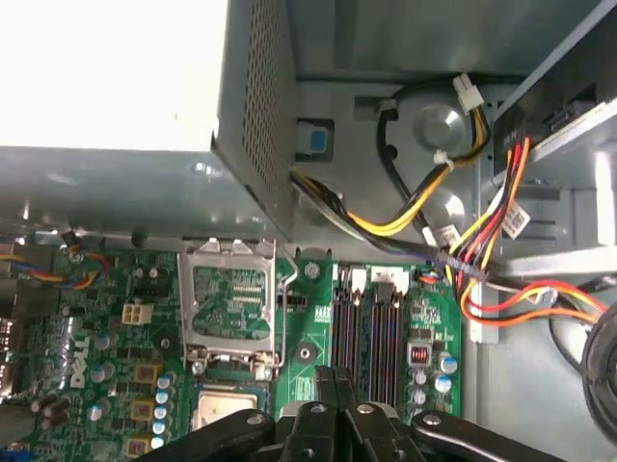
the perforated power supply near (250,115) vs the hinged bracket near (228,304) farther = The hinged bracket
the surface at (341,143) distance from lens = 22.4 centimetres
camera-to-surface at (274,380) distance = 19.9 centimetres
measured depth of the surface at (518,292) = 18.4 centimetres
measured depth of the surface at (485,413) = 20.6 centimetres
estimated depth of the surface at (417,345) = 19.0 centimetres
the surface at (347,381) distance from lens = 13.2 centimetres
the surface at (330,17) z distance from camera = 17.4 centimetres
